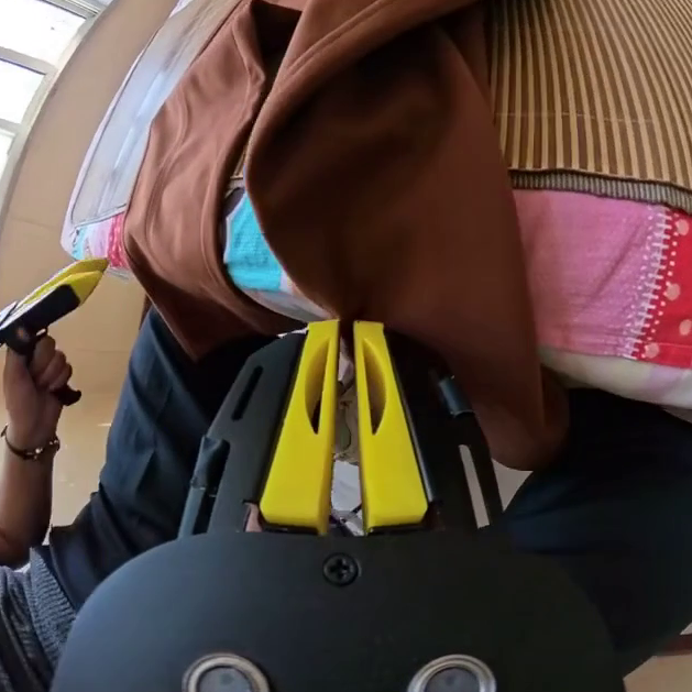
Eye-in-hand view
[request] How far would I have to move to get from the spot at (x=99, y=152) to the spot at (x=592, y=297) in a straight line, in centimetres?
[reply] 102.3 centimetres
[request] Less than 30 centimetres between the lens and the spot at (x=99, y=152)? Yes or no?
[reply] no
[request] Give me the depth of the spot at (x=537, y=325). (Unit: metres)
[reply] 0.123 metres
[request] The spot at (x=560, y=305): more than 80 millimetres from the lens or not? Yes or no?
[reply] yes
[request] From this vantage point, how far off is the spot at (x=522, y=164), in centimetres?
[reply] 11.2 centimetres
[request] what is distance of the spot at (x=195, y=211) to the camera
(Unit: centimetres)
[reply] 22.6 centimetres
